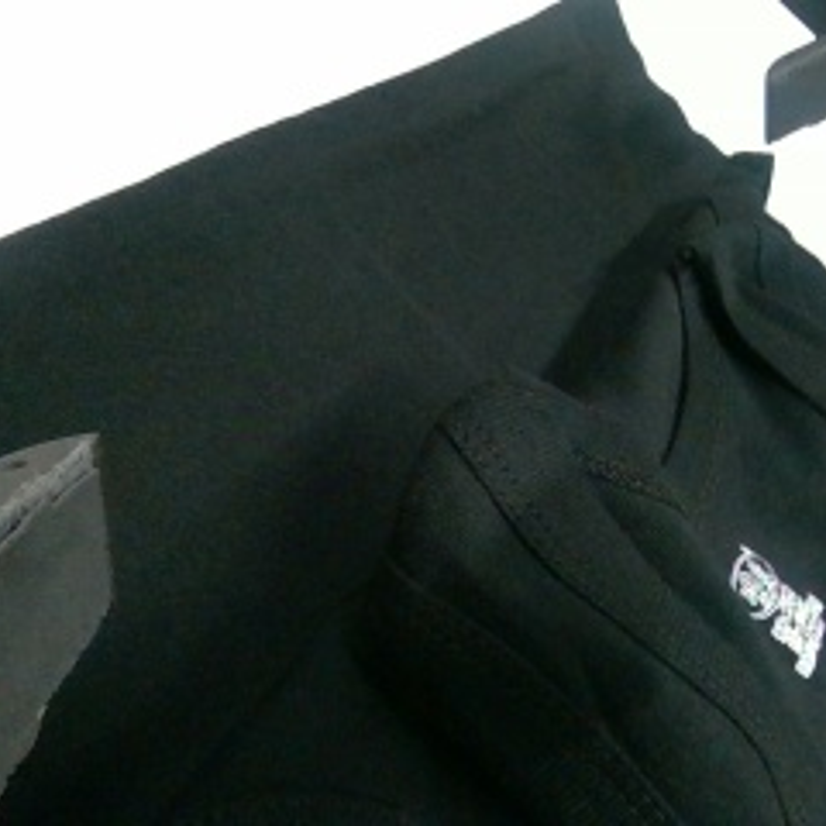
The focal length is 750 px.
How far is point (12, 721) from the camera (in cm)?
6.8
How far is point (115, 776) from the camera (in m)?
0.108
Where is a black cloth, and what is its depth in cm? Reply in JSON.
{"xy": [483, 228], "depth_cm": 20.8}
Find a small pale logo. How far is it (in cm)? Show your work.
Pixel: (772, 597)
Opposite edges: (741, 558), (817, 647)
Size in pixels = sqrt((817 - 741)**2 + (647 - 558)**2) = 117 px
Actual size ~ 2.7 cm
Distance = focal length * actual size / size in pixels = 750 * 2.7 / 117 = 17.3 cm
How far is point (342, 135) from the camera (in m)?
0.193
